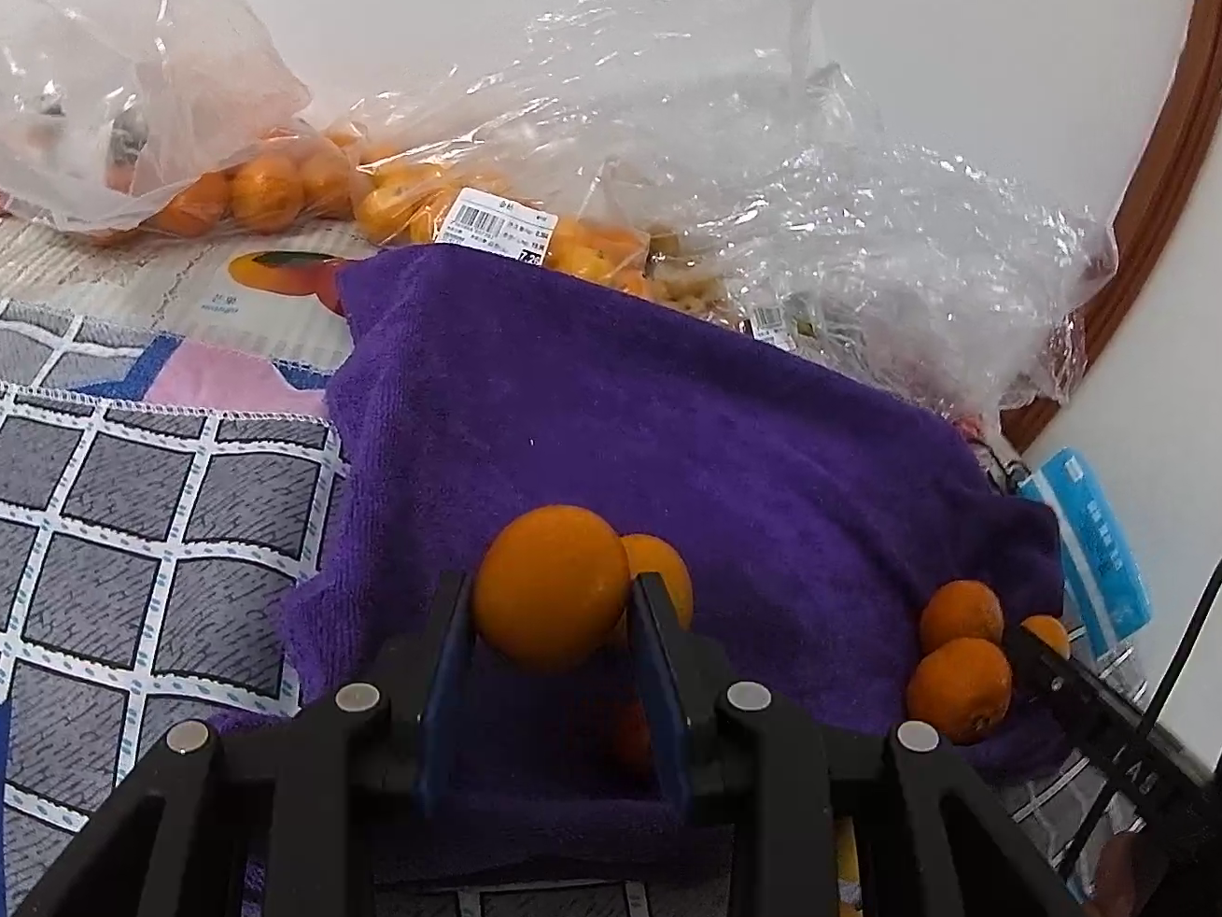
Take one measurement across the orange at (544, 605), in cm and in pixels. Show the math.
Actual size ≈ 3.3 cm
Endpoints: (525, 664), (577, 508)
Size in the image = √((577 - 525)² + (664 - 508)²) = 164 px
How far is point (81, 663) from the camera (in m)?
0.097
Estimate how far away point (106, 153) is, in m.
0.154
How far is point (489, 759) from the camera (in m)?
0.119
